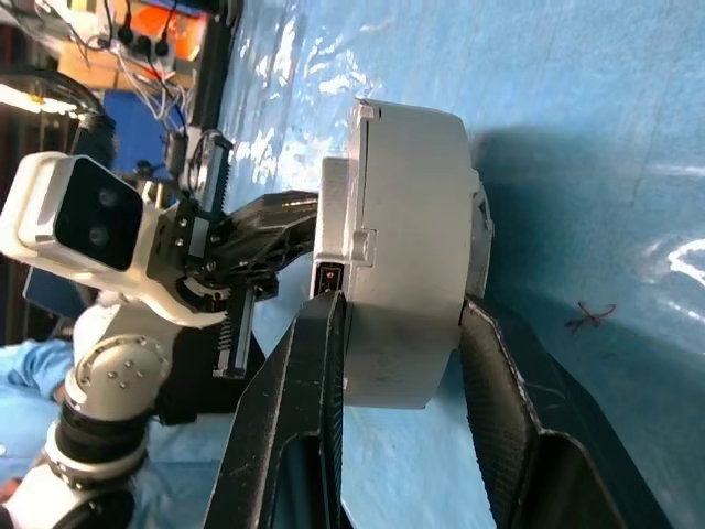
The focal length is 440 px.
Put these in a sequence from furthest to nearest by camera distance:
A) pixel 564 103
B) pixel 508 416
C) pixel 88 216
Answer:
pixel 88 216, pixel 564 103, pixel 508 416

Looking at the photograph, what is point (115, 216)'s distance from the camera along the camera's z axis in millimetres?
187

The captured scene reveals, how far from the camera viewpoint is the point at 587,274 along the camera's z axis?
0.106 meters

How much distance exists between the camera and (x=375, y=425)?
18.1 cm

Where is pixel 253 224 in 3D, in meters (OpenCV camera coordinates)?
(-0.037, -0.017, 0.173)

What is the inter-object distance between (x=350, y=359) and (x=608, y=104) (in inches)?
3.52

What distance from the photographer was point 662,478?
85 millimetres

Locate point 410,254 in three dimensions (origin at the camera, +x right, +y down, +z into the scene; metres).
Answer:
(0.013, -0.003, 0.091)

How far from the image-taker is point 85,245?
0.574ft

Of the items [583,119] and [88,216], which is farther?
[88,216]

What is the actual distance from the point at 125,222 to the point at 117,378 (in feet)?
0.403

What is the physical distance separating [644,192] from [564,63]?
4.8cm

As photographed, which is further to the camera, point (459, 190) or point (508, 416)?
point (459, 190)

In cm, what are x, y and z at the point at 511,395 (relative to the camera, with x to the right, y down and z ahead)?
(2.5, 2.0, 6.7)

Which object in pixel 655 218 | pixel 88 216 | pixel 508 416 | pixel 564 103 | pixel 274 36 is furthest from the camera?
pixel 274 36

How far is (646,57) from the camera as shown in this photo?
0.328ft

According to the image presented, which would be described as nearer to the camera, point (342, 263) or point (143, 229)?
point (342, 263)

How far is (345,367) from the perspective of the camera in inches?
3.92

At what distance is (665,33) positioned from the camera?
9.7cm

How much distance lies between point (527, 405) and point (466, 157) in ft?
0.191

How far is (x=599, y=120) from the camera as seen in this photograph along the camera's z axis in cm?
10.9

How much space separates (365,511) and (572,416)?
5.64 inches

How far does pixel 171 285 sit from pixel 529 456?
7.07 inches
